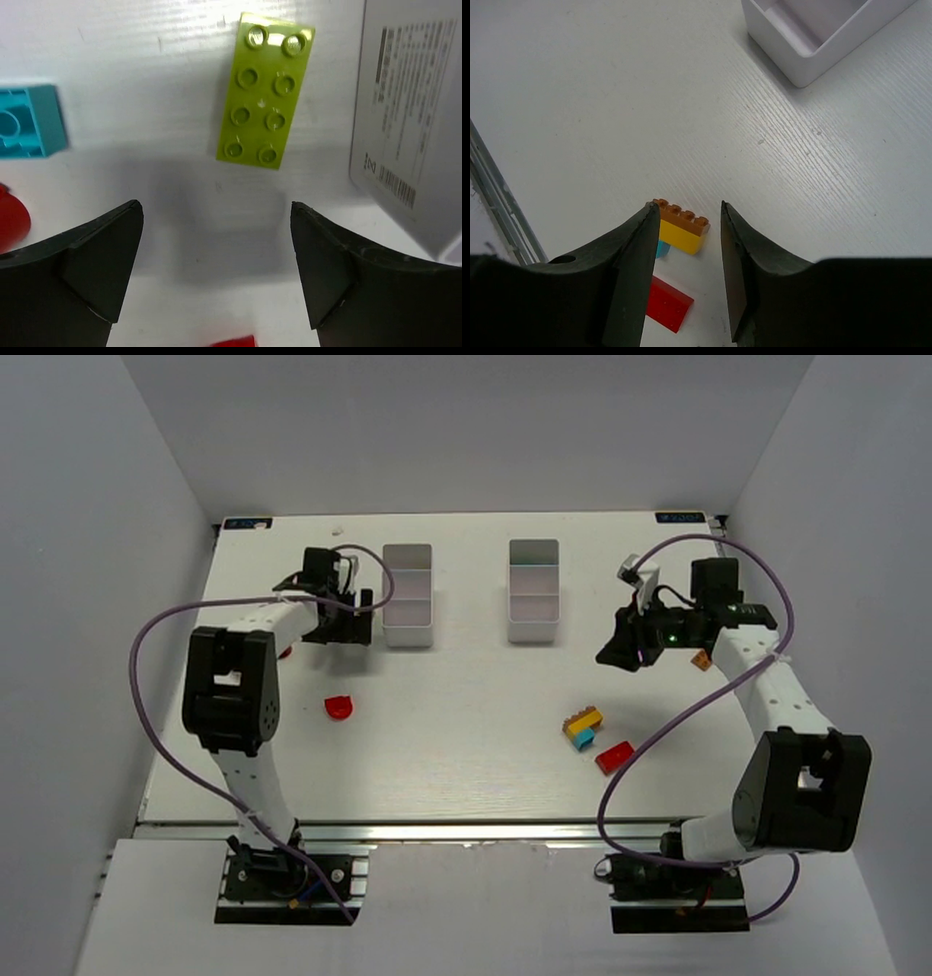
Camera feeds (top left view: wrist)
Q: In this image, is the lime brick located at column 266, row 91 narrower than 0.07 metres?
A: yep
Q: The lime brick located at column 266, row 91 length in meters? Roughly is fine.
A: 0.06 metres
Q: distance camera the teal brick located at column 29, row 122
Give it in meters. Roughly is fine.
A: 0.13 metres
